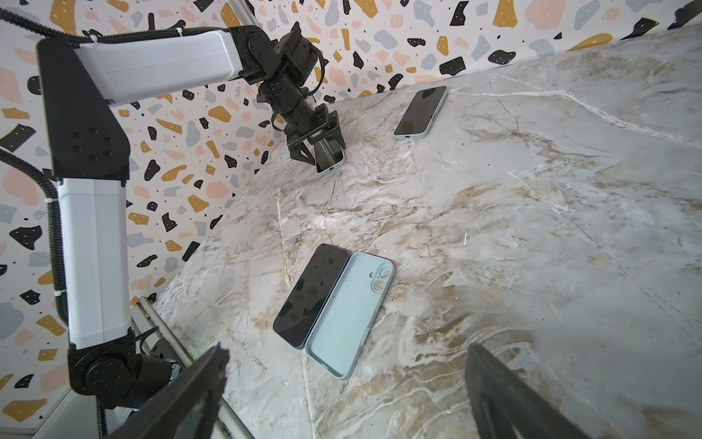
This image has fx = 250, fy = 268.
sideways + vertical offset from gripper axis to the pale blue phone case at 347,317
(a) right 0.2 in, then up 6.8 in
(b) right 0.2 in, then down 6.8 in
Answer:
b
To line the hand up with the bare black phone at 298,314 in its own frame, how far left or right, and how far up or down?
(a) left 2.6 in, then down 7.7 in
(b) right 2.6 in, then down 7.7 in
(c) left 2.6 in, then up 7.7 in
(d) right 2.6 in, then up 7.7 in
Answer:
a
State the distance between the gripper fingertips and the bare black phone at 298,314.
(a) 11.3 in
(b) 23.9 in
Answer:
a
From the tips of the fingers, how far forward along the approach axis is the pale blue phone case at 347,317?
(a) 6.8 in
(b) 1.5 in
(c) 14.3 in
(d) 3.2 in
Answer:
a
